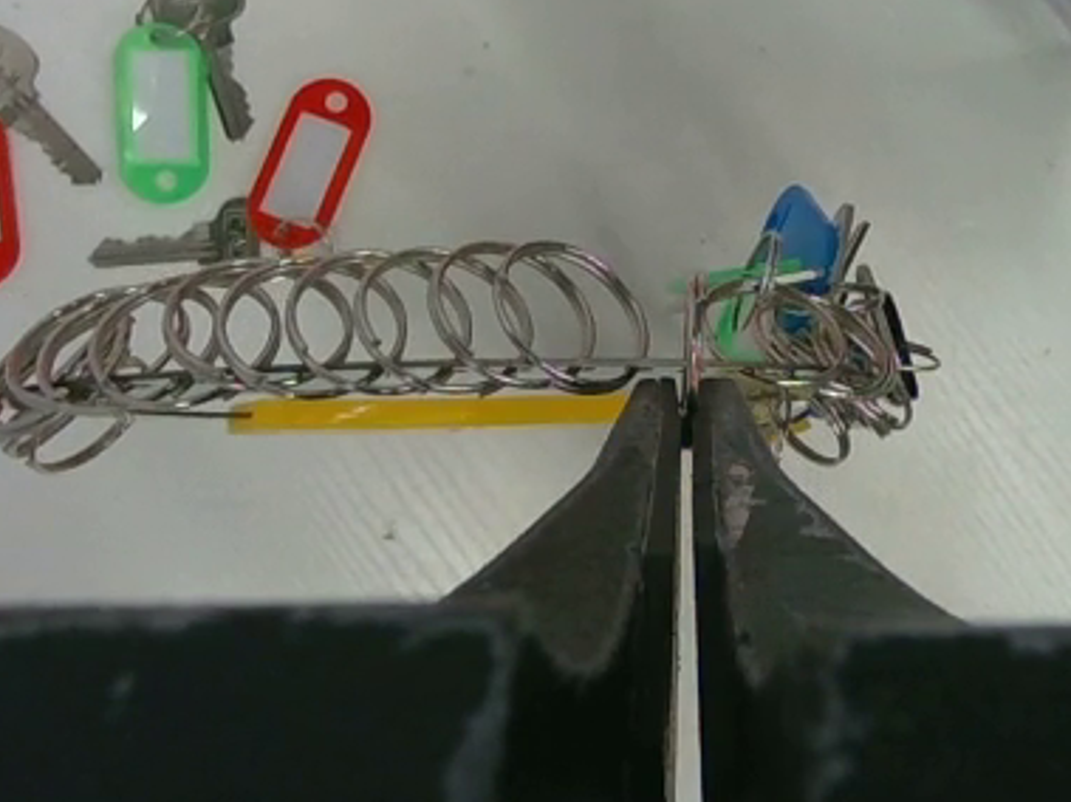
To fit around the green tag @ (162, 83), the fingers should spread 2.3 cm.
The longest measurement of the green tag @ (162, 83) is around 4.8 cm.
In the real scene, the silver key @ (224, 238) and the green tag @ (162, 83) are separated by 4.5 cm, point to point.
